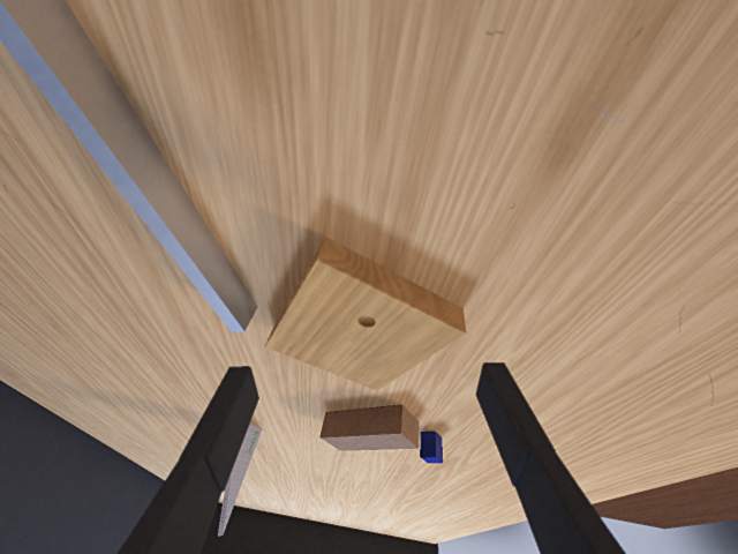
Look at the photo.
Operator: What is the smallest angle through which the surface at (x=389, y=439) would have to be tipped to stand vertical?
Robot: 89 degrees
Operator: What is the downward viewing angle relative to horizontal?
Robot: 46 degrees
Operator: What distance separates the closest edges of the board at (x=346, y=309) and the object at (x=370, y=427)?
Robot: 6.5 cm
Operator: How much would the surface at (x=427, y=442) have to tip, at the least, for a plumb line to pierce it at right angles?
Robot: 90 degrees
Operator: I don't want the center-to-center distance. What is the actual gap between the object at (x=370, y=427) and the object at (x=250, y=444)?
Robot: 12.7 cm
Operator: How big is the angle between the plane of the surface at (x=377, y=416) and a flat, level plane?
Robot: 90 degrees
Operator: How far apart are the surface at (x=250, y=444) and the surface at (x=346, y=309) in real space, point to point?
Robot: 32.2 cm
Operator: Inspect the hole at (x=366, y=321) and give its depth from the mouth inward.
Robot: 0.3 cm
